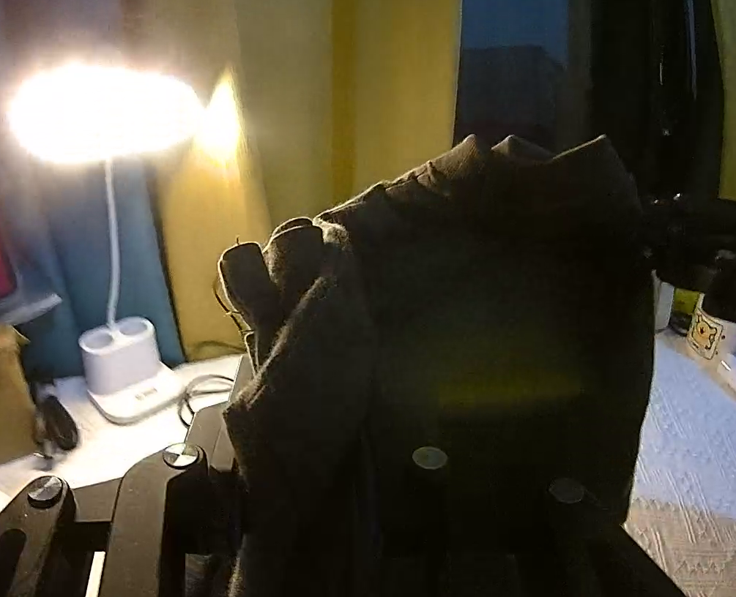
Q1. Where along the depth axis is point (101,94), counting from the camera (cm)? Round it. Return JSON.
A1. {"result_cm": 29}

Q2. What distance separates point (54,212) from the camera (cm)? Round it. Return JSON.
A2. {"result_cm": 37}

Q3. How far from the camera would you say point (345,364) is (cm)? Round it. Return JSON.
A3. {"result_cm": 10}

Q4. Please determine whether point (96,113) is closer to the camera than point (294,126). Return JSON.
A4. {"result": true}

